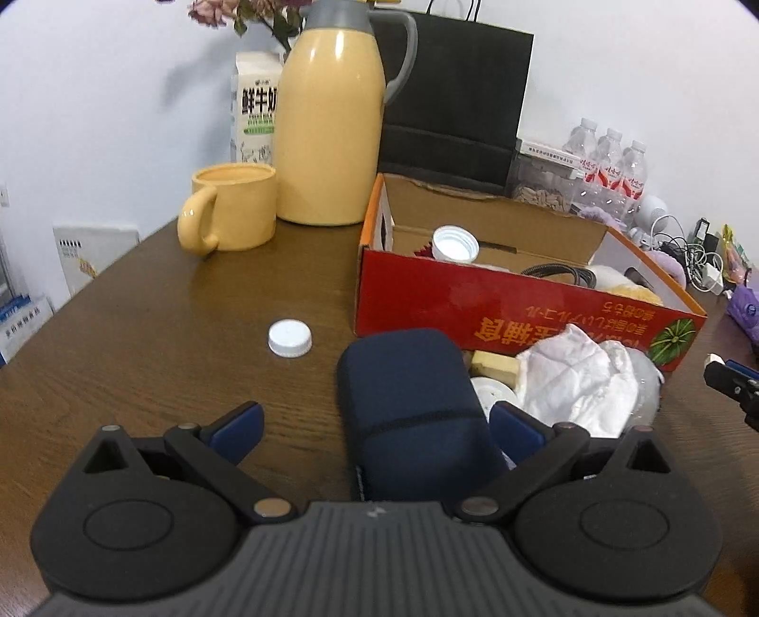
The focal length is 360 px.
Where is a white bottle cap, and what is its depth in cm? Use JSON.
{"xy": [288, 337], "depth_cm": 23.1}
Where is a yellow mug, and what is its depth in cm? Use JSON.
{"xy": [230, 210], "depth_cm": 32.0}
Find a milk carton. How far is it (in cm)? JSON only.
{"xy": [259, 69], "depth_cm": 39.7}
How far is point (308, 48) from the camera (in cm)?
31.3
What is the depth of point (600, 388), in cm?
16.1
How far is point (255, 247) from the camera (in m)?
0.360
